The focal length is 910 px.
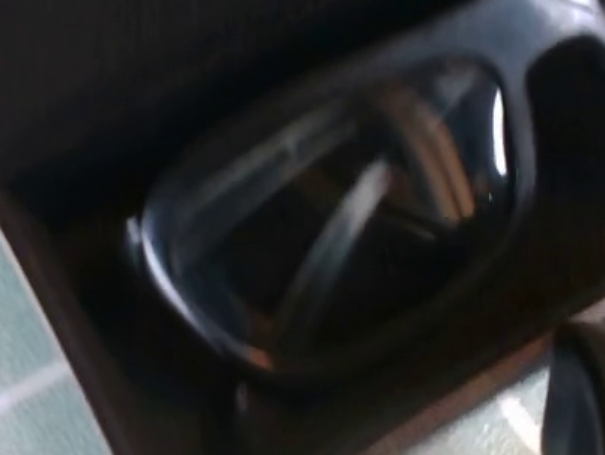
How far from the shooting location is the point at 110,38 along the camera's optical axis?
0.12 meters

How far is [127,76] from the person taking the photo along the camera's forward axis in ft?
0.40

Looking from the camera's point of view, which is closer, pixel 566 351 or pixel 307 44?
pixel 566 351

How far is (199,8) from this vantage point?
12.4 cm

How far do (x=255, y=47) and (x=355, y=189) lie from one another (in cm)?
2.4

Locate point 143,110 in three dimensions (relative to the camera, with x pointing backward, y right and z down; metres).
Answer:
(-0.124, -0.022, -0.016)

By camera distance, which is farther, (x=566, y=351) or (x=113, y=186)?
(x=113, y=186)

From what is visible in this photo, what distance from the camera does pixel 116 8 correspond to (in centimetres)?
12.4

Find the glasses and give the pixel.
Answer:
[355, 223]

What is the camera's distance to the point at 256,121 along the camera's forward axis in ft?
0.40

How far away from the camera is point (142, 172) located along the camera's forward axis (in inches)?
5.27

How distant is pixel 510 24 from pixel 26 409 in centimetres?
9.6

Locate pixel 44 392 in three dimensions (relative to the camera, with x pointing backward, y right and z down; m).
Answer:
(-0.149, -0.042, 0.027)

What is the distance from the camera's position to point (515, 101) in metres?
0.13

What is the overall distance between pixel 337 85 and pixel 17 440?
3.05 inches

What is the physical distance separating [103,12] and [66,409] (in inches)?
2.55

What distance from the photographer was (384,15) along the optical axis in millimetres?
135

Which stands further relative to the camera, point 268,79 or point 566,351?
point 268,79
